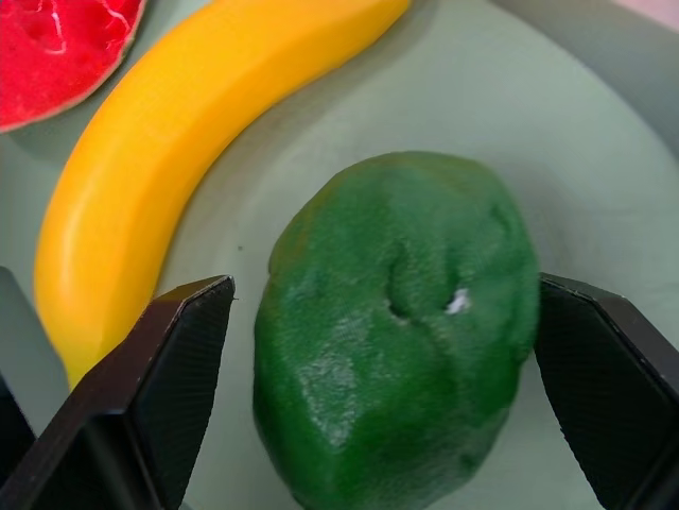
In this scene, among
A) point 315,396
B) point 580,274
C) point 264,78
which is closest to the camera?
point 315,396

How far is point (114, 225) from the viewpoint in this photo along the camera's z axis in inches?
4.64

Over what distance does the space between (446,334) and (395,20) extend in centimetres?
10.5

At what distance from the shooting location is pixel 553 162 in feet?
0.36

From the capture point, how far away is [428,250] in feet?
0.23

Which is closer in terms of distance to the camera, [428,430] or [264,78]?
[428,430]

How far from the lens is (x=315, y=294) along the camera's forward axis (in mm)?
70

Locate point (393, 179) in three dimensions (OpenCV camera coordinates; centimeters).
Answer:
(1.1, -1.4, 7.9)

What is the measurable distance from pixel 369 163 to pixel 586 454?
0.07 metres

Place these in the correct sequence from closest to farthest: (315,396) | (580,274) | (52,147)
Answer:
(315,396) → (580,274) → (52,147)

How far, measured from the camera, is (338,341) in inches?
2.65

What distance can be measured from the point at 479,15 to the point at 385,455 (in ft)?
0.40

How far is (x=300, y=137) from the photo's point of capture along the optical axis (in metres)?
0.13

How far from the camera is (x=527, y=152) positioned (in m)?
0.11

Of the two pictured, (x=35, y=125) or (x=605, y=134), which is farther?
(x=35, y=125)

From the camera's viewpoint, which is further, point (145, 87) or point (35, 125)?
point (35, 125)

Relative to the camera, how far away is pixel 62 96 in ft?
0.49

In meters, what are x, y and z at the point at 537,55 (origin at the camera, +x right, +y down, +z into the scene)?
(0.057, -0.056, 0.117)

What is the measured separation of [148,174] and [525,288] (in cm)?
10.4

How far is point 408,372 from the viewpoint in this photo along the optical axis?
0.07 meters

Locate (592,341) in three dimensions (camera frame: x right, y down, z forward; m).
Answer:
(0.044, 0.015, 0.071)

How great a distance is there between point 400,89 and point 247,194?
2.23 inches

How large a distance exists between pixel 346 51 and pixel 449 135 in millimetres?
43
